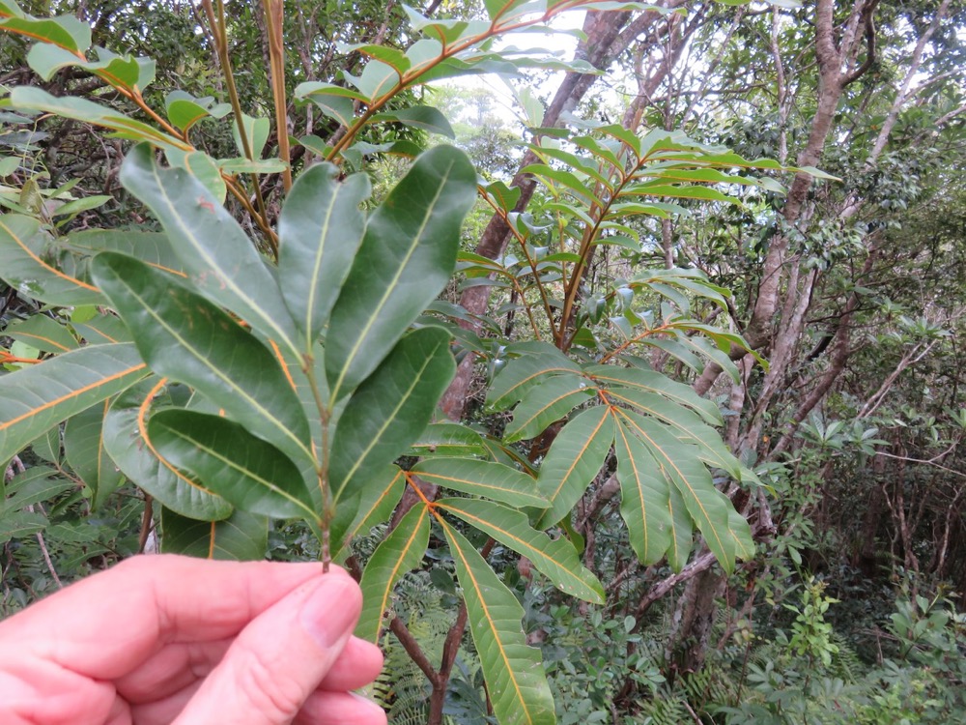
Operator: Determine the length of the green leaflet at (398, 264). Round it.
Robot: ~7 cm
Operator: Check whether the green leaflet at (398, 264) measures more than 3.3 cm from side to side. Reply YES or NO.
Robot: NO
